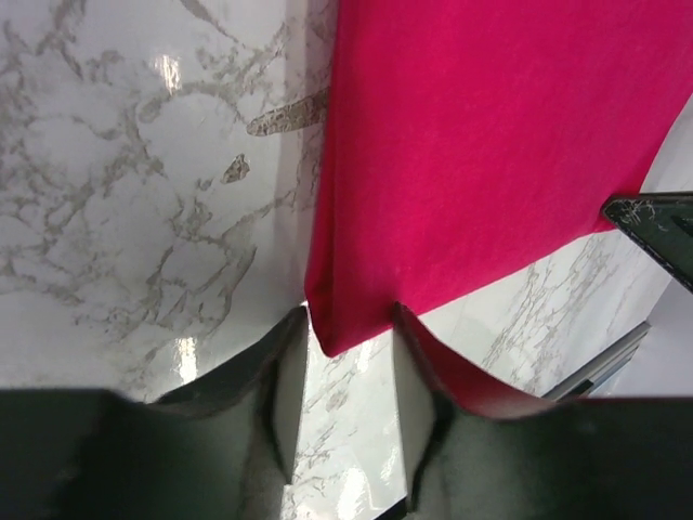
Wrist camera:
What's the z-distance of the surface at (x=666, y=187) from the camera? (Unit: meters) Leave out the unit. 0.352
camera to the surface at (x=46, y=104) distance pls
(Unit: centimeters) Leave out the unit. 7.9
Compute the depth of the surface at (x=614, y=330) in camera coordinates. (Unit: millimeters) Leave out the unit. 519
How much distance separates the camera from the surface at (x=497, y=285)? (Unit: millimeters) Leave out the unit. 240
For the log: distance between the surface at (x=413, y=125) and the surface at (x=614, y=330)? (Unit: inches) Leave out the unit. 20.1
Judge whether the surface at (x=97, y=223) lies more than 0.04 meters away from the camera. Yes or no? Yes.
